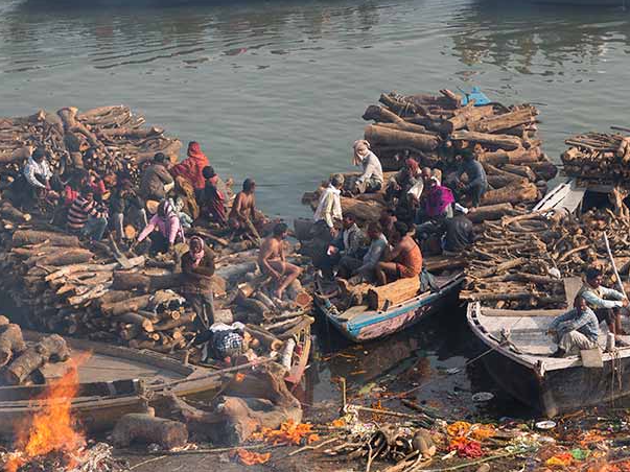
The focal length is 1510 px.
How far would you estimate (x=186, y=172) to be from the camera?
1025 inches

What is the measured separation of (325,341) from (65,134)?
7.19 m

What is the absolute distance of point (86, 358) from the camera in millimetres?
20816

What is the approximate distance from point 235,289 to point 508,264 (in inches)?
167

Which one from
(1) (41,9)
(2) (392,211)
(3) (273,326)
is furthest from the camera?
(1) (41,9)

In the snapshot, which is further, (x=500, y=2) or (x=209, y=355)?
(x=500, y=2)

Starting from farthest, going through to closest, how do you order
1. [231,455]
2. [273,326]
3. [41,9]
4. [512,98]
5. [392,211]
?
1. [41,9]
2. [512,98]
3. [392,211]
4. [273,326]
5. [231,455]

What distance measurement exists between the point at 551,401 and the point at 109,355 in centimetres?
624

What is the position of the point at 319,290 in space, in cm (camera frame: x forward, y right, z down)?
(2409, 7, 88)

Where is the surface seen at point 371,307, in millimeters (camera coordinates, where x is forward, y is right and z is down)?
(23557, 883, 1122)

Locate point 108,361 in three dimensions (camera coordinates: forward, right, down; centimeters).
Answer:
(2091, -288, 175)

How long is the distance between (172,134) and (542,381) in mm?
17284

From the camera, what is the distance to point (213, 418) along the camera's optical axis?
19.0 metres

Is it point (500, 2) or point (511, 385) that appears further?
point (500, 2)

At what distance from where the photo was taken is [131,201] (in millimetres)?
25290

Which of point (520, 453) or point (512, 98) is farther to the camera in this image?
point (512, 98)

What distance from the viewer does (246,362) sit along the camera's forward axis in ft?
67.7

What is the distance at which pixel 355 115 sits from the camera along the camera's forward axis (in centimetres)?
3763

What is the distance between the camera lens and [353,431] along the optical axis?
19046 millimetres

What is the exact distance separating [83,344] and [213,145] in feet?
47.9

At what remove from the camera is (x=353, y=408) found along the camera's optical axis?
20.6m

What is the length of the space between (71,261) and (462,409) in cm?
643

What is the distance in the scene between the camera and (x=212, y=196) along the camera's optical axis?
25.8 meters
